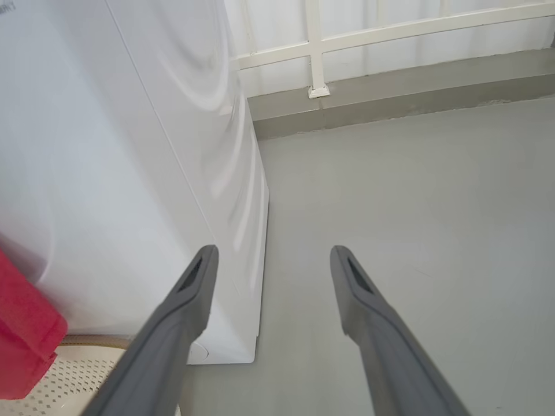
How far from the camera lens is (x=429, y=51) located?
96.7 cm

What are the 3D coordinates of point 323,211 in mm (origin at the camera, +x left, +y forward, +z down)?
(-101, 643, 8)

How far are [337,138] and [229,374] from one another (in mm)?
690

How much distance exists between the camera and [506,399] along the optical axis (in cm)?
33.5

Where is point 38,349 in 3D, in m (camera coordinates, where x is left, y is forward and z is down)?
(0.248, 0.274, 0.147)

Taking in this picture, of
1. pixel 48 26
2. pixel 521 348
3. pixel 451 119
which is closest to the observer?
pixel 48 26

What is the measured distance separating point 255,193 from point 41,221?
35.0 centimetres

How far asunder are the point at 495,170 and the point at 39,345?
0.83 metres

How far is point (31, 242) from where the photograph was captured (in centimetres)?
26.0

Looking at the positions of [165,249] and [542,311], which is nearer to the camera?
[165,249]

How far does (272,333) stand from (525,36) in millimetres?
1232

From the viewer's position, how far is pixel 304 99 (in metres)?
0.96

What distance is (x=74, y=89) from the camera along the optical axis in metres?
0.15

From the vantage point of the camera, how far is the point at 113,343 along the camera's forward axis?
13.25 inches

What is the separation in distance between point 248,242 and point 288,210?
0.24m

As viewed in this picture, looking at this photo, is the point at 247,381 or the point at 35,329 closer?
the point at 35,329

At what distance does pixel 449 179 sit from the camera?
0.64 meters

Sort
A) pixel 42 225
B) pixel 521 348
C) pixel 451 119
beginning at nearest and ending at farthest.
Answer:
pixel 42 225
pixel 521 348
pixel 451 119

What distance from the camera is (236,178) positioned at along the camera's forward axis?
0.42m

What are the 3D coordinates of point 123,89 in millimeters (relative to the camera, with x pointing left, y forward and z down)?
(100, 175, -77)

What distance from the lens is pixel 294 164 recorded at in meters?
0.81

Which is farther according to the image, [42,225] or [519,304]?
[519,304]

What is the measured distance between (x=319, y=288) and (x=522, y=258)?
33.0 cm
